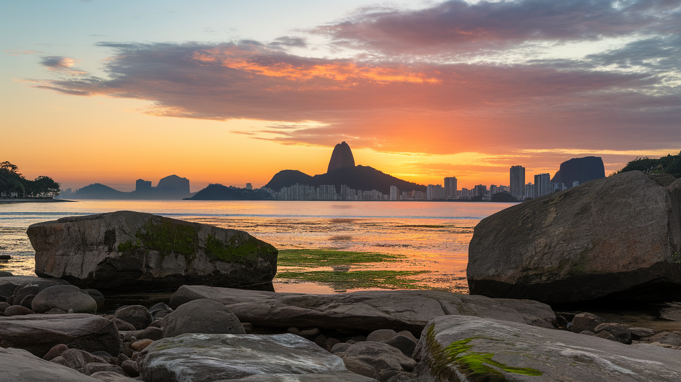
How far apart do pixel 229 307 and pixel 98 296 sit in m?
4.75

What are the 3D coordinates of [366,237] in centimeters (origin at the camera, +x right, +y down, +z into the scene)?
(169, 310, 3019)

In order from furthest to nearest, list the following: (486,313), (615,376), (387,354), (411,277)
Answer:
(411,277)
(486,313)
(387,354)
(615,376)

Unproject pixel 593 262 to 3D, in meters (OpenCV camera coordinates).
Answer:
(5.24, 1.49, 9.48)

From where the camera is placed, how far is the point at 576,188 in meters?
10.8

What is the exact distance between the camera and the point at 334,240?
2794cm

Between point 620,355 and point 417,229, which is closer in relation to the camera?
point 620,355

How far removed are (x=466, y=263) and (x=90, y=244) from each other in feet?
41.5

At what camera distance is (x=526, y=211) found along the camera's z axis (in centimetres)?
1105

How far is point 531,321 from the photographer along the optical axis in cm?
807

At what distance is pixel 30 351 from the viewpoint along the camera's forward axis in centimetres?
530

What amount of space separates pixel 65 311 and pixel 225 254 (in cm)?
461

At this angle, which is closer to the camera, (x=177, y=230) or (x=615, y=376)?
(x=615, y=376)

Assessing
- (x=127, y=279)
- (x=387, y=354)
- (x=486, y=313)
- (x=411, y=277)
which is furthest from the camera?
(x=411, y=277)

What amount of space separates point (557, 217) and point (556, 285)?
1.56 metres

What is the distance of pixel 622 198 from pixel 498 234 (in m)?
2.72

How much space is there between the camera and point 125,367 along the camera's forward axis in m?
5.36

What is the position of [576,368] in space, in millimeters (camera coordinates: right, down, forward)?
(1589, 1194, 3084)

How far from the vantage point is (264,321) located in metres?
7.86

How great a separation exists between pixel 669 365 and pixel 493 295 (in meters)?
7.47

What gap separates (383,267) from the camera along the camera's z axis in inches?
664

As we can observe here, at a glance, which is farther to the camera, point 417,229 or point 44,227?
point 417,229

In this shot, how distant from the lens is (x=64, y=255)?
470 inches
